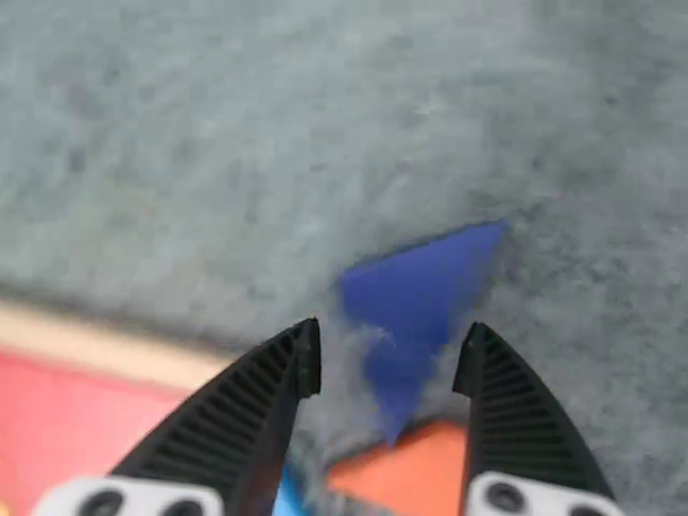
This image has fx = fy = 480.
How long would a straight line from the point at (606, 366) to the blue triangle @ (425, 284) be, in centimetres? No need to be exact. around 6 centimeters
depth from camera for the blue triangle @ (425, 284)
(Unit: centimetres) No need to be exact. around 13 centimeters
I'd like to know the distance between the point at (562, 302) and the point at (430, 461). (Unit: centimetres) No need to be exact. around 6 centimeters
